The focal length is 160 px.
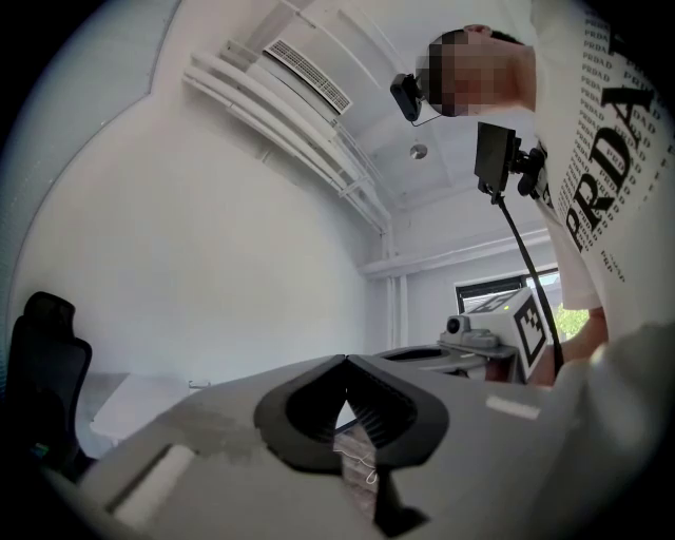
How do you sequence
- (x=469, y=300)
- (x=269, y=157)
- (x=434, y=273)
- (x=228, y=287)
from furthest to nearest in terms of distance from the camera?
1. (x=434, y=273)
2. (x=469, y=300)
3. (x=269, y=157)
4. (x=228, y=287)

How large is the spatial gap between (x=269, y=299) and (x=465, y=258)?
2243mm

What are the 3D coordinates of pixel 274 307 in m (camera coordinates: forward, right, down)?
(1.275, -0.538, 0.301)

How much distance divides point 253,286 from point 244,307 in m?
0.18

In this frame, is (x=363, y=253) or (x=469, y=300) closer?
(x=469, y=300)

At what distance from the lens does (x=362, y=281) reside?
228.3 cm

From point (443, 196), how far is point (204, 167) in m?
2.95

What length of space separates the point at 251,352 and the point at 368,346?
1.61 metres

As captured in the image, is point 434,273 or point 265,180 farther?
point 434,273

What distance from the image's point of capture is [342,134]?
4.900ft

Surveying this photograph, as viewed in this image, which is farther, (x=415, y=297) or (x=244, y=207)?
(x=415, y=297)

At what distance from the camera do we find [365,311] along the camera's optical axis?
2.22 m

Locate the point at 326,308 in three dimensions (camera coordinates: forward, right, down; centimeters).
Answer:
(169.6, -13.1, 39.8)

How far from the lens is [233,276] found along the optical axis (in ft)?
3.51

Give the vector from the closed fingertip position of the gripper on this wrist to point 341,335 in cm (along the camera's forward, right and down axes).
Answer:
(168.5, 2.4, 70.2)

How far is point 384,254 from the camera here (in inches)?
90.62

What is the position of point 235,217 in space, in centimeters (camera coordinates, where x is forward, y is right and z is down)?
(112.7, -83.5, -44.1)

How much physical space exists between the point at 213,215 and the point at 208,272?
1.452 feet

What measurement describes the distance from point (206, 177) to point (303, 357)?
70.26 inches

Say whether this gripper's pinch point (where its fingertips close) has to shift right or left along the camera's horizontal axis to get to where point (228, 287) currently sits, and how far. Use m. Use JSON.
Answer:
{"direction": "left", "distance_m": 0.813}

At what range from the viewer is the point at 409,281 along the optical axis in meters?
2.16

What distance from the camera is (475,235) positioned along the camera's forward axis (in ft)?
4.97

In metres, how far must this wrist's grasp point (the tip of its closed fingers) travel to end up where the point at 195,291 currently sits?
1.22

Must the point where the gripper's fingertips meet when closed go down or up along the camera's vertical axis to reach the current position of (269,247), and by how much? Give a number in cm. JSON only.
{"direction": "up", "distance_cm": 27.0}

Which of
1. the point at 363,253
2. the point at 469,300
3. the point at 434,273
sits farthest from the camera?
the point at 363,253

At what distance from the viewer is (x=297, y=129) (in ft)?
3.99

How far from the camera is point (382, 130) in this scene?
1.49m
